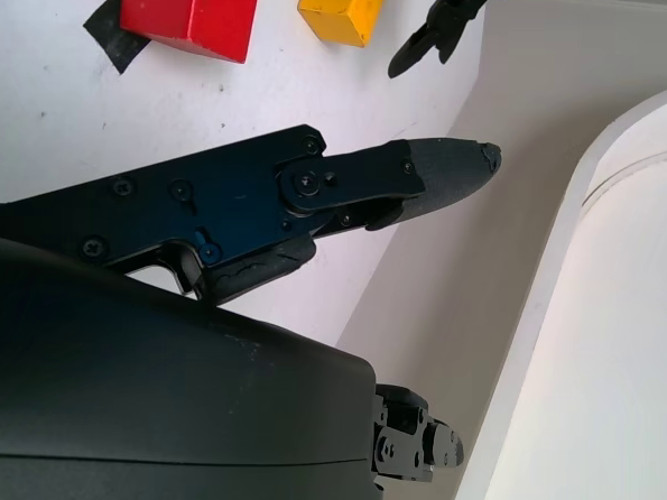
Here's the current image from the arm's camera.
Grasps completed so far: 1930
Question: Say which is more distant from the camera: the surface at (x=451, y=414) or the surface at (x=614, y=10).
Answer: surface at (x=614, y=10)

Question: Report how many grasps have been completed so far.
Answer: 1930 grasps

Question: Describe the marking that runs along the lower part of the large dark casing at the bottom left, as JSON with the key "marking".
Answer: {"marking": "a thin, nearly horizontal seam line"}

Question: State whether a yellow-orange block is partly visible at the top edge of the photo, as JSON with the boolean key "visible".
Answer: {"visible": true}

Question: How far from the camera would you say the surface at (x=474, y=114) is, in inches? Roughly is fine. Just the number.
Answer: 36

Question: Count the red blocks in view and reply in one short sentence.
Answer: There is one red block.

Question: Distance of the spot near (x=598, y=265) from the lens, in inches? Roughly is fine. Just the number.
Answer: 31

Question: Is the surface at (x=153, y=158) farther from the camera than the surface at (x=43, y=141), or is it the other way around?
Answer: surface at (x=153, y=158)

